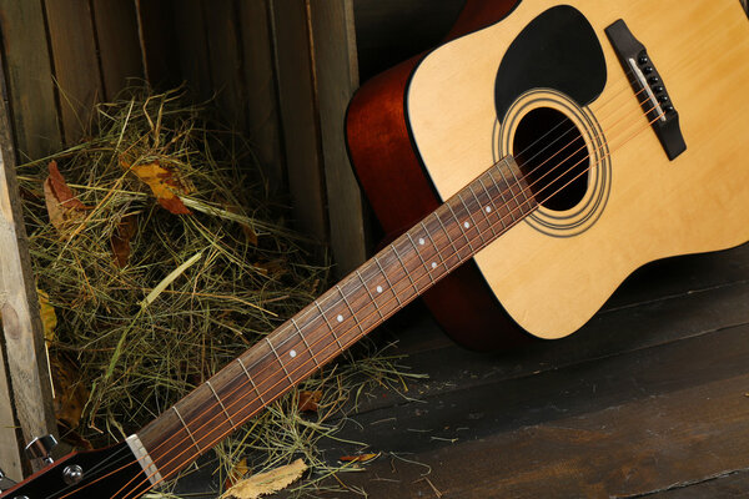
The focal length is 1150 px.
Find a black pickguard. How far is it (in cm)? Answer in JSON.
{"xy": [552, 59], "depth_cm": 122.6}
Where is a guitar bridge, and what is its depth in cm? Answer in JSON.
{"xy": [648, 87], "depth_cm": 127.8}
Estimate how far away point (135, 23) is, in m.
1.42
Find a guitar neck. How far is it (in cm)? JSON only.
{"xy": [337, 318], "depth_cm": 104.5}
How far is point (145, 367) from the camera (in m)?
1.22
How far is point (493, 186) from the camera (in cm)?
115.9
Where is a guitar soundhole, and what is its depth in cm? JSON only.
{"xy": [552, 157], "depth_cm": 120.6}
